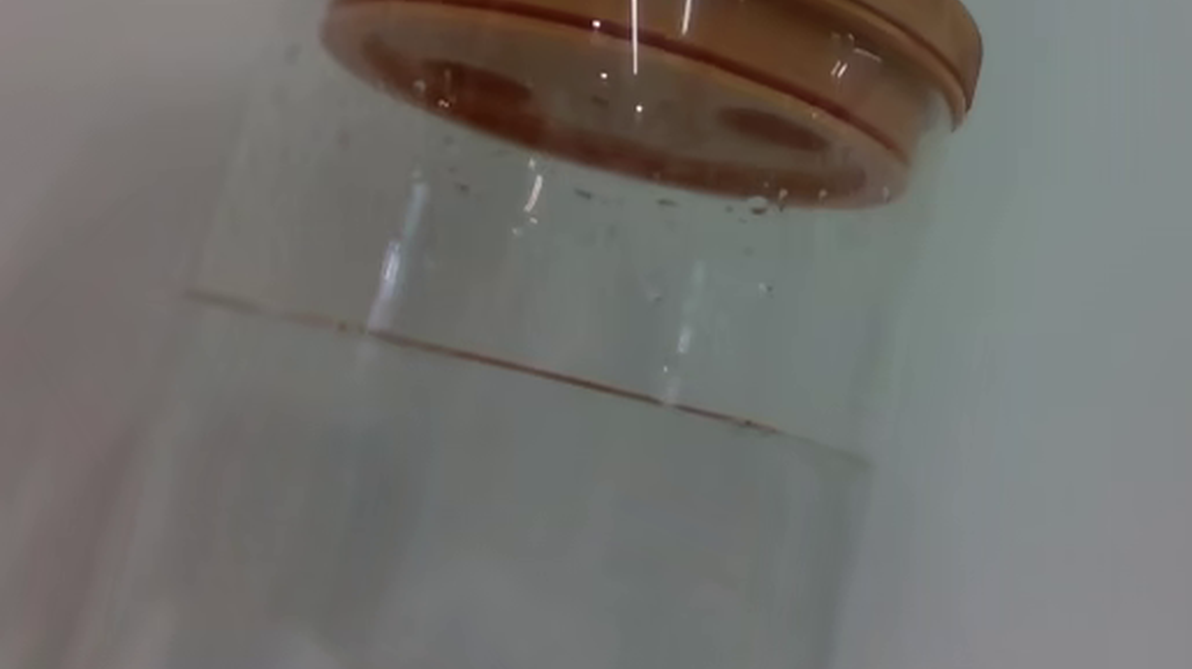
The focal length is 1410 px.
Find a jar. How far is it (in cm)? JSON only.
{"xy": [505, 512], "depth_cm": 36.4}
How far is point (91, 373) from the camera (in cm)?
36.1
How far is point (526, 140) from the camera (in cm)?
35.1
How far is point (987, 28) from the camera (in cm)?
42.2
